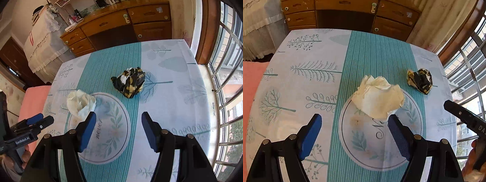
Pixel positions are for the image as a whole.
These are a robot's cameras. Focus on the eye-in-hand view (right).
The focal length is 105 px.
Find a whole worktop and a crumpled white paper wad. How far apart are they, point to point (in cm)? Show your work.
Whole worktop: at (309, 91), depth: about 22.2 cm
Crumpled white paper wad: at (377, 97), depth: about 17.5 cm
Offset across the image: about 14.3 cm
Depth offset = 22.2 - 17.5 = 4.7 cm
Straight-line distance = sqrt(offset across the image^2 + depth offset^2) = sqrt(14.3^2 + 4.7^2) = 15.1 cm
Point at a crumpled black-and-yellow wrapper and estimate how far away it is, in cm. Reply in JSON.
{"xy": [420, 81], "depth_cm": 21.6}
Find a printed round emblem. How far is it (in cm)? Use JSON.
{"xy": [367, 141], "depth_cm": 19.0}
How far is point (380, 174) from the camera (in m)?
0.16
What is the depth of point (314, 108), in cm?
20.8
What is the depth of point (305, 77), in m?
0.24
